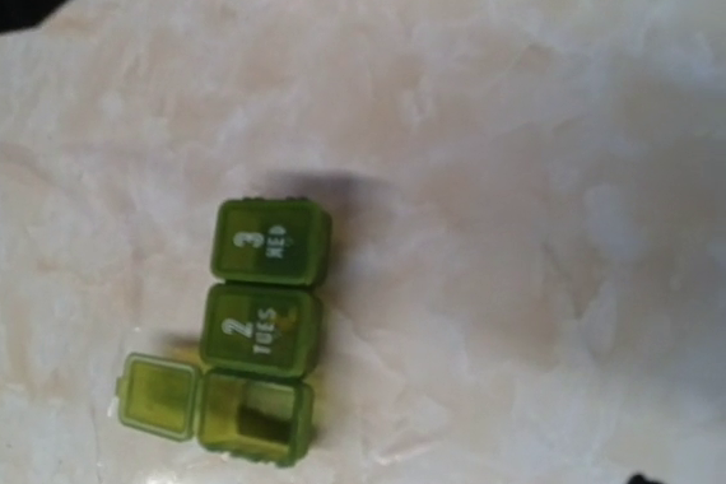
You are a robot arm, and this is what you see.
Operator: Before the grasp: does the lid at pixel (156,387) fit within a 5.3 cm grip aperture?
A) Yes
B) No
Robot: A) Yes
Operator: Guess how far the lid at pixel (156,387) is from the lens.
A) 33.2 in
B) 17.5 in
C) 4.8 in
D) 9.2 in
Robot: D) 9.2 in
